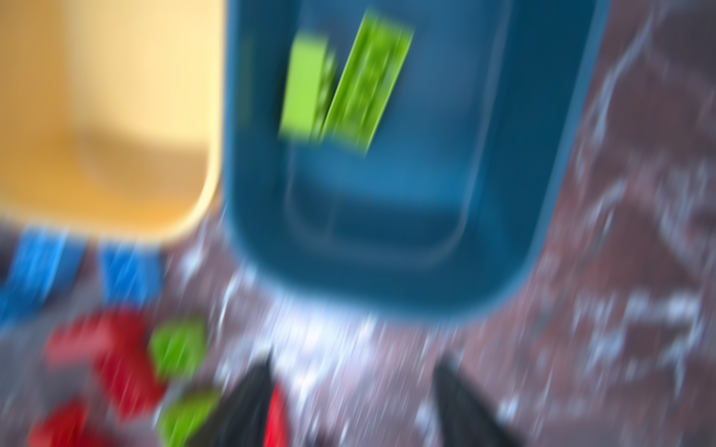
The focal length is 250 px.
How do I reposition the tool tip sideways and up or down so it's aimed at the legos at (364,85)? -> 1.2 cm right, 9.0 cm up
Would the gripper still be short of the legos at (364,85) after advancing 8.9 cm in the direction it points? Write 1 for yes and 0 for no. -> 1
